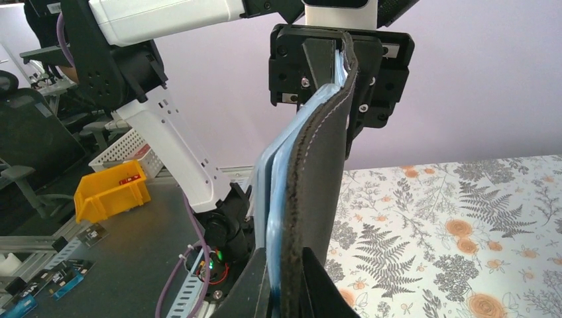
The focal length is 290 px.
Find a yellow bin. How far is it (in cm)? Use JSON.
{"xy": [104, 198], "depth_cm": 70.6}
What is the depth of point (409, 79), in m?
0.615
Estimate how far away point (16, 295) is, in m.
0.588
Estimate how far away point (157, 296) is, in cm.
51.2
